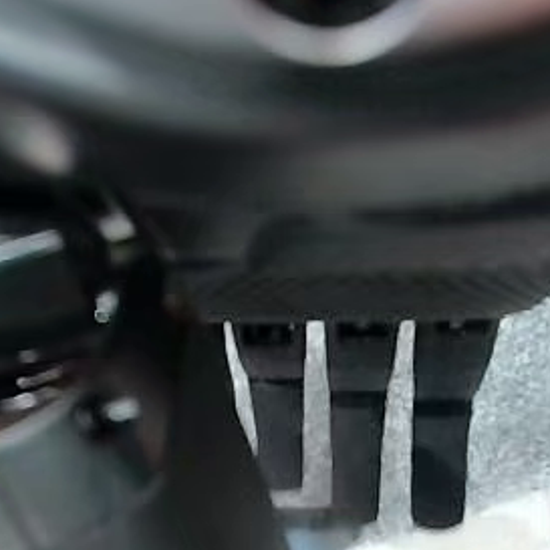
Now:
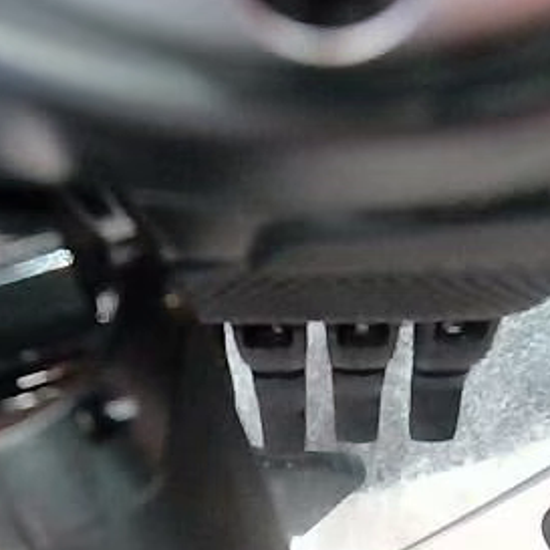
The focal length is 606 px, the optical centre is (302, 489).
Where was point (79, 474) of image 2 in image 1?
on the gripper
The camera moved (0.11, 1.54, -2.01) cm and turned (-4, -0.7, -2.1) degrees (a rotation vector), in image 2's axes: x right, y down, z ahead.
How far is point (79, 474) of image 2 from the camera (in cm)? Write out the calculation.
Same point in image 1: it moves with the camera, so can't triangulate
Depth: about 4.6 cm
